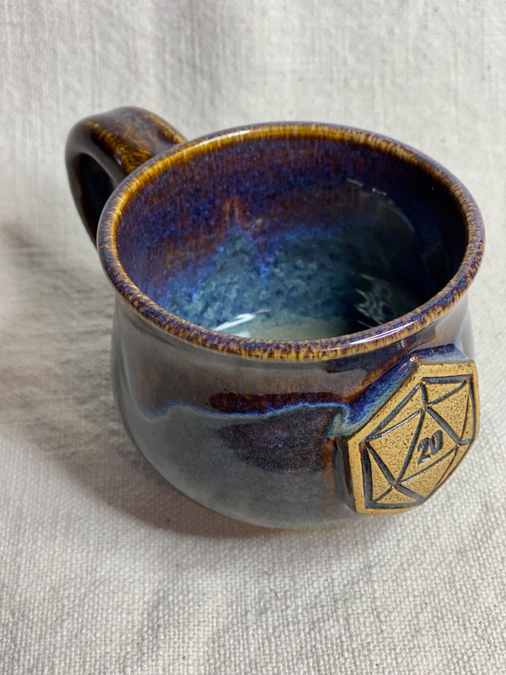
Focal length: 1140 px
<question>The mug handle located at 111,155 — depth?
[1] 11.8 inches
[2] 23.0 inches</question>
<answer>1</answer>
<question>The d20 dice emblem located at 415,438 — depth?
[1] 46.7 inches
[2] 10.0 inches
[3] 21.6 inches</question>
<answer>2</answer>
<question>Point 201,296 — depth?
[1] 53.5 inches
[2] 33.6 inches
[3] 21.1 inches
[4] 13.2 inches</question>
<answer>4</answer>
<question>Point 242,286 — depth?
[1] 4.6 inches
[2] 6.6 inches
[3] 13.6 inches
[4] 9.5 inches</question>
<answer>3</answer>
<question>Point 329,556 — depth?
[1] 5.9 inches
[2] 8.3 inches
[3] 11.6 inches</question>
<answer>3</answer>
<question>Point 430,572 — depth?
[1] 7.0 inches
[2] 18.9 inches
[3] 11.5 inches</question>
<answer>3</answer>
